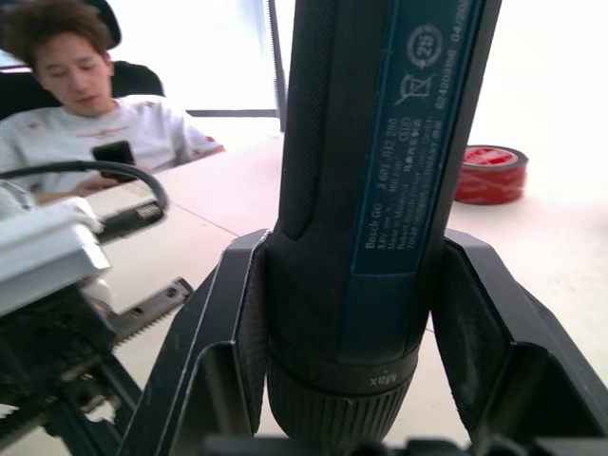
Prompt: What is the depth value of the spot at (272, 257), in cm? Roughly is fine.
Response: approximately 8 cm

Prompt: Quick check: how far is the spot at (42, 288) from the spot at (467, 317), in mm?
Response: approximately 111 mm

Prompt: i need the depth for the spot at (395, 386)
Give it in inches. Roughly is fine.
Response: approximately 3 in

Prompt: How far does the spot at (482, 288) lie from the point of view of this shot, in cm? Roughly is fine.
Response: approximately 6 cm

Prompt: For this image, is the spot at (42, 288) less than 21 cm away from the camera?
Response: yes

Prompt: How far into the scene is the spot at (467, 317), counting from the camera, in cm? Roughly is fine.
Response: approximately 7 cm

